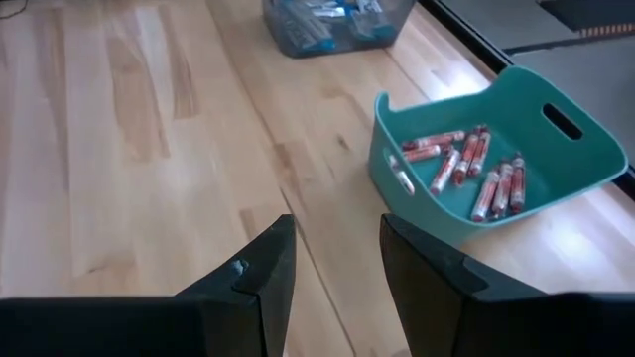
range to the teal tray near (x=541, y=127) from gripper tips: 32.7 cm
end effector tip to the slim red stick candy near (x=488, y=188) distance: 26.5 cm
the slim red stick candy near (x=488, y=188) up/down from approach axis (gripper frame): 6.9 cm down
